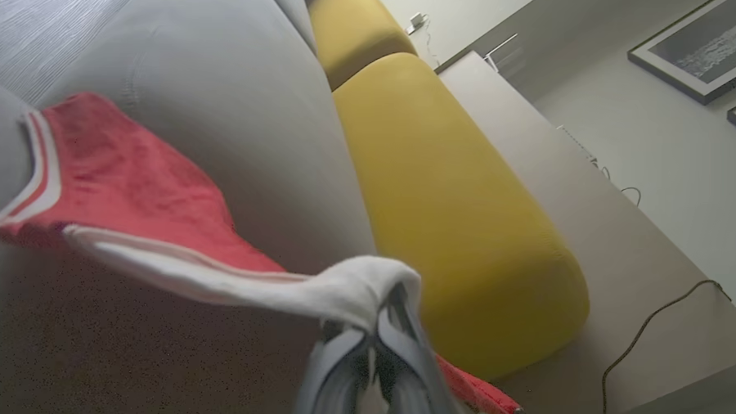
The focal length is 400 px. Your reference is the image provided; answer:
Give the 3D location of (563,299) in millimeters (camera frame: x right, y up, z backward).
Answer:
(379, -179, -754)

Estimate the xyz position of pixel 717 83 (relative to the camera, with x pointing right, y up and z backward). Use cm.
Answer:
(114.2, 40.7, -130.1)

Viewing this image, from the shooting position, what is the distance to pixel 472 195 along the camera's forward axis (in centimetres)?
87.4

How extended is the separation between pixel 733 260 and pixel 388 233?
2.965 feet

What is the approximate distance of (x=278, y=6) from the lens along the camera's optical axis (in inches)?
53.72

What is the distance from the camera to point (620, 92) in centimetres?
154.2

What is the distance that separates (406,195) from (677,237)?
80.5 centimetres

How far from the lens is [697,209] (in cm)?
112.3

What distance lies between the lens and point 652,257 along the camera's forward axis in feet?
2.91

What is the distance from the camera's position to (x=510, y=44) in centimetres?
183.9

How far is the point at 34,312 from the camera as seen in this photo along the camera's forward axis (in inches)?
6.68

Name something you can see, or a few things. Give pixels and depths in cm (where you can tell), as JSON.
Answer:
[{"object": "low beige ledge", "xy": [622, 261], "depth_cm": 92.0}, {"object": "garment", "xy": [132, 195]}]

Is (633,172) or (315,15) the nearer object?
(633,172)

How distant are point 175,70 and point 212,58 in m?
0.11

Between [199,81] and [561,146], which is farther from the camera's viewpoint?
[561,146]

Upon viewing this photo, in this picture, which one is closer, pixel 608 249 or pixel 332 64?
pixel 608 249

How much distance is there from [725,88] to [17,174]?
175.6cm

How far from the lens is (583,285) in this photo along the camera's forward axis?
77.3cm
